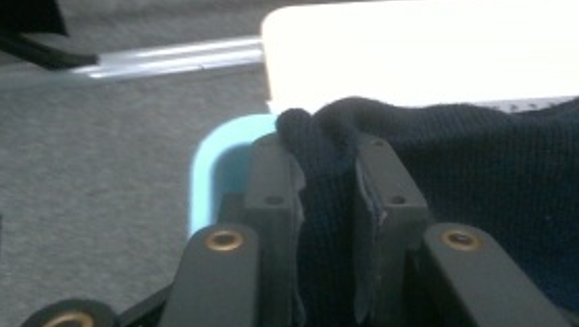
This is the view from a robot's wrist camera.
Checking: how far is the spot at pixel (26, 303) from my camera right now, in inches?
about 32.7 in

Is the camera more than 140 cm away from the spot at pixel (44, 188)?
no

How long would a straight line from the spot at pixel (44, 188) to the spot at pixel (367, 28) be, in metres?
about 0.871 m

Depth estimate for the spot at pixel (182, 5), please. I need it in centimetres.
about 125.9 cm

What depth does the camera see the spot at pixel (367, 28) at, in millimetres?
about 314 mm

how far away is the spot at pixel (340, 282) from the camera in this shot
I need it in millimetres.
about 95 mm

